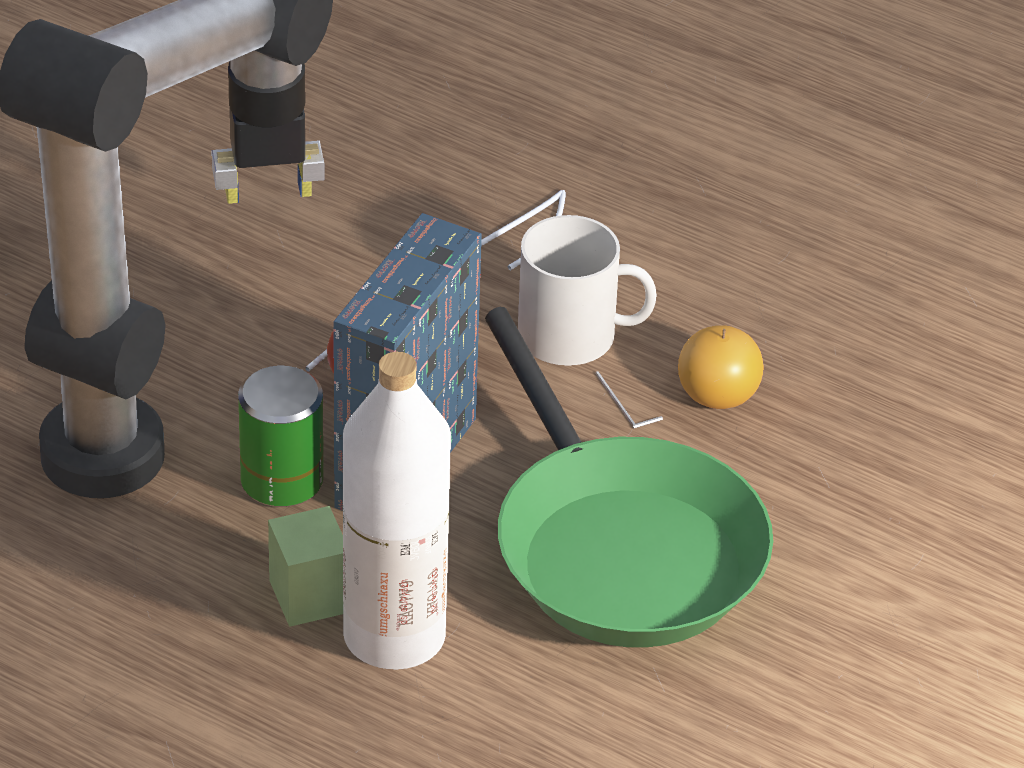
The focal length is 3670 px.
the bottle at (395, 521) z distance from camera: 3.0 meters
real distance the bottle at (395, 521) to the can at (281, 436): 0.2 meters
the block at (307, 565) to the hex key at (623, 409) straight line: 0.4 meters
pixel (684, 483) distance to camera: 3.3 meters
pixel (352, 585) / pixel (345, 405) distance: 0.2 meters
